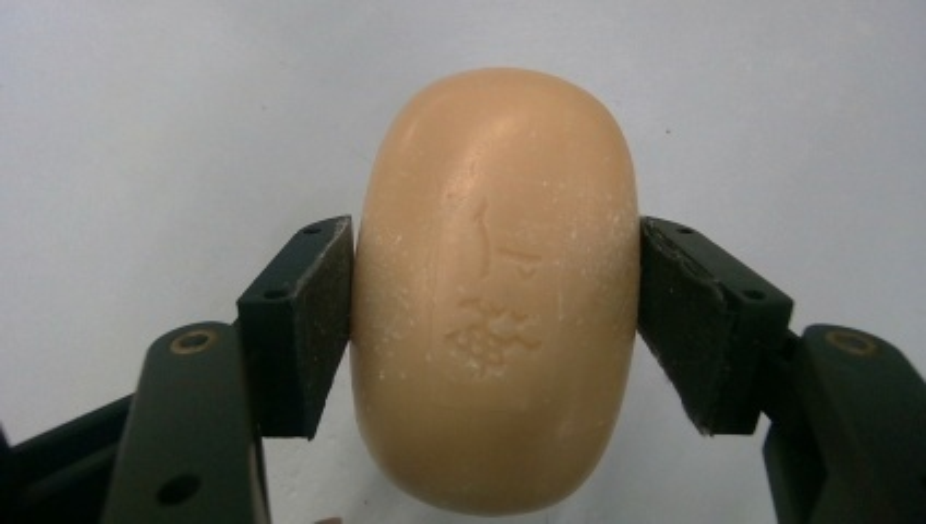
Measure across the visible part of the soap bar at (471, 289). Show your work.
Physical size ≈ 5.4 cm
Opposite edges: (354, 280), (637, 302)
Size in the image = √((637 − 354)² + (302 − 280)²) = 284 px
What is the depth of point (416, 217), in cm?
8.3
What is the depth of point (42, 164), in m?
0.17
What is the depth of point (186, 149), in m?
0.17
